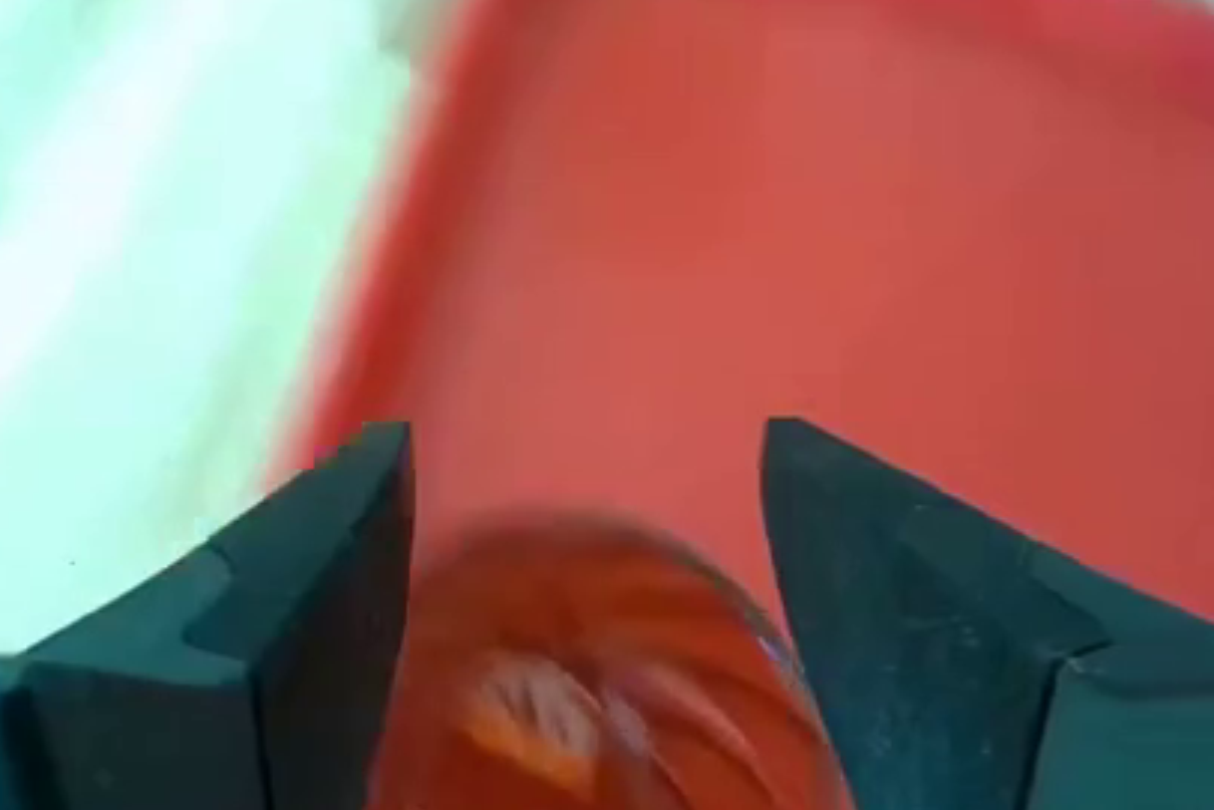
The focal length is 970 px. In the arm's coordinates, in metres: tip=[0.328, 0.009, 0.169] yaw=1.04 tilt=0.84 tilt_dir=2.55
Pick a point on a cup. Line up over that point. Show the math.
Cup: at (596, 685)
Spot straight below the gripper: (508, 668)
Offset right in the picture ≈ 0.024 m
Offset up in the picture ≈ -0.004 m
Picture right, in the arm's axes = (cos(yaw), sin(yaw)) = (cos(1.04), sin(1.04)) = (0.506, 0.862)
Picture up, in the arm's axes = (-sin(yaw), cos(yaw)) = (-0.862, 0.506)
Move = offset right × picture right + offset up × picture up = 0.024 × (0.506, 0.862) + (-0.004) × (-0.862, 0.506) = (0.016, 0.019) m
Target = tip + move = (0.328, 0.009) + (0.016, 0.019) = (0.344, 0.028) m
Length of the move = √(0.016² + 0.019²) = 0.025 m
Already lined up (within 0.02 m)? 0.025 ≥ 0.02, so no
